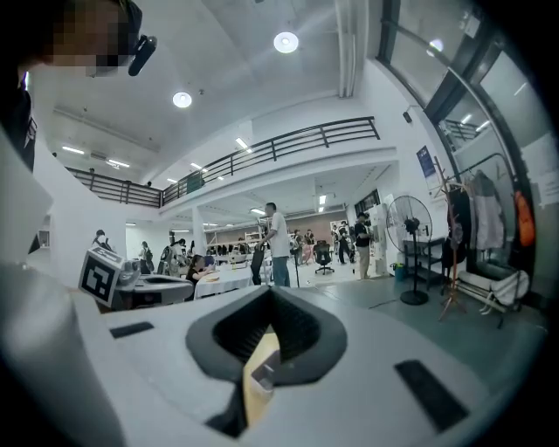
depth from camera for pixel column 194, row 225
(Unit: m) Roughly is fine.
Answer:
3.57 metres
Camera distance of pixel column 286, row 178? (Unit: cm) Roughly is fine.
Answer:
275 centimetres
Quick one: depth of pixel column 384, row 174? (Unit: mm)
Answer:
2650 millimetres
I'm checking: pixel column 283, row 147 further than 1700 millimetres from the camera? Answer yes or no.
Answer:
yes
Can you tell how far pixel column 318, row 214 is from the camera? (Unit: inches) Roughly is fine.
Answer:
212 inches
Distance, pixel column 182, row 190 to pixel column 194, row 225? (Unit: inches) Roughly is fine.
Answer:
65 inches
